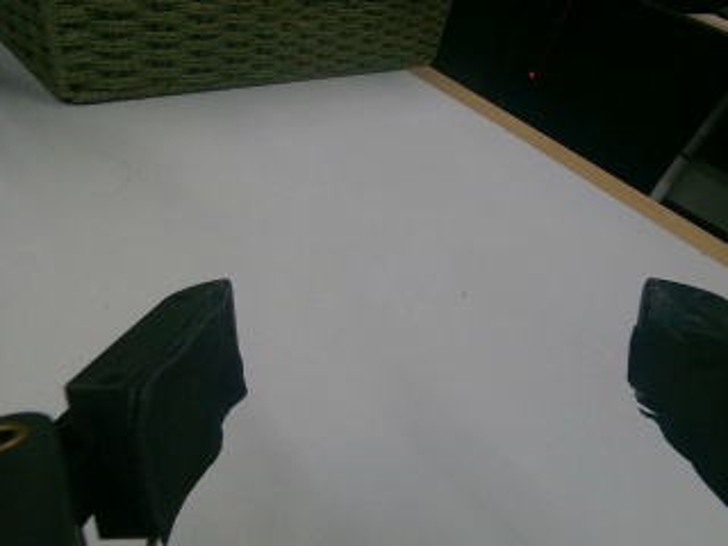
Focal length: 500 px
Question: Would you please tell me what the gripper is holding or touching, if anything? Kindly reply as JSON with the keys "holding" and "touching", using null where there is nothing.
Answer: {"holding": null, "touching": null}

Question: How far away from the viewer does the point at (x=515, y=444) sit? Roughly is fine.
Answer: 206 mm or so.

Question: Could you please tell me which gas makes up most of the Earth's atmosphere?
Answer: Nitrogen

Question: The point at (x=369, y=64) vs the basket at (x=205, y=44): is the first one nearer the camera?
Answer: No

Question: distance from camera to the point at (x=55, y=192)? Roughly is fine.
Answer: 254 mm or so.

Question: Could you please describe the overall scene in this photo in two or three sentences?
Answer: A pale, mostly bare tabletop with a light wood-coloured edge fills most of the view, with the two dark jaws of a gripper reaching in from the lower left and the right. A green woven basket sits at the far side of the table, only partly in view. Beyond the table's edge on the right, the background is dark, with a small red light visible.

